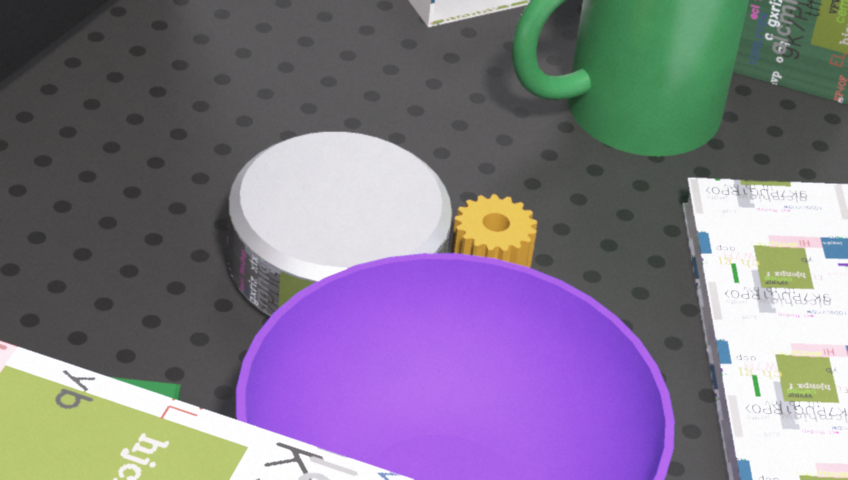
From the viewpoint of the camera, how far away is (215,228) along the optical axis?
88.6 cm

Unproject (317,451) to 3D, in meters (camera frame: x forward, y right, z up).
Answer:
(0.535, -0.025, -0.050)

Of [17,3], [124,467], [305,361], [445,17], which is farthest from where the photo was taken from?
[445,17]

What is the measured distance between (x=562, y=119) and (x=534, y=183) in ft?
0.145

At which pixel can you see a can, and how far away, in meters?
[329,212], 0.846 meters

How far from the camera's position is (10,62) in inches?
36.18

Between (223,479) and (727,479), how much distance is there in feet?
1.074

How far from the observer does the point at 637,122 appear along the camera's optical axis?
92.8 cm

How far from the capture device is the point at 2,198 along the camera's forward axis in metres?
0.888

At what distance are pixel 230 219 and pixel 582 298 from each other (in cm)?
14.1

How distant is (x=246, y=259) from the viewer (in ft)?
2.757

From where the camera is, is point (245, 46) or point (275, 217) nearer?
point (275, 217)

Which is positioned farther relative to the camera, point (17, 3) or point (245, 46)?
point (245, 46)

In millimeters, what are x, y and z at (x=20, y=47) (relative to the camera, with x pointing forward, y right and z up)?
(915, -165, 79)

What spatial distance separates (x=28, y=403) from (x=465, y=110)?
43.9 centimetres

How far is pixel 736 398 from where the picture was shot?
821 millimetres

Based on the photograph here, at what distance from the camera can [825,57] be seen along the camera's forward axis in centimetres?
96.3

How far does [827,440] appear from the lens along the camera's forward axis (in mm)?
810
